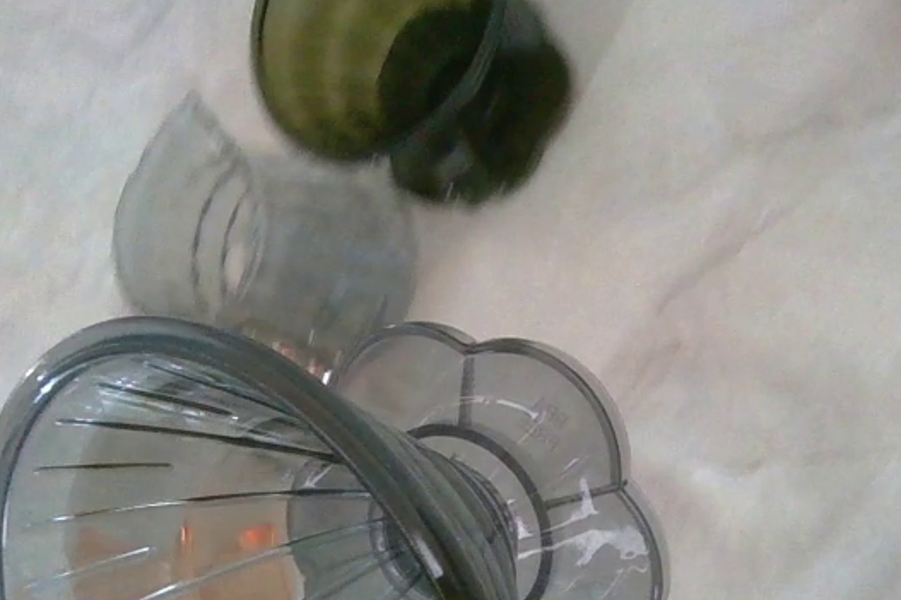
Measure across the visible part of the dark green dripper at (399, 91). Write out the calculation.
Real span ≈ 12.6 cm
Endpoints: (260, 91), (570, 91)
Span in pixels = 570 - 260 = 310 px
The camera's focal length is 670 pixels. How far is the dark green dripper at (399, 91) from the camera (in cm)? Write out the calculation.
Depth = focal length × real span / span in pixels = 670 × 12.6 / 310 = 27.2 cm
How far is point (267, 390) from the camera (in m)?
0.077
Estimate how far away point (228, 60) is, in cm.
36.8
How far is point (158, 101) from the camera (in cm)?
39.1
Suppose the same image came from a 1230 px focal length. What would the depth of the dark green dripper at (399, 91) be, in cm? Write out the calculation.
Depth = focal length × real span / span in pixels = 1230 × 12.6 / 310 = 50.0 cm
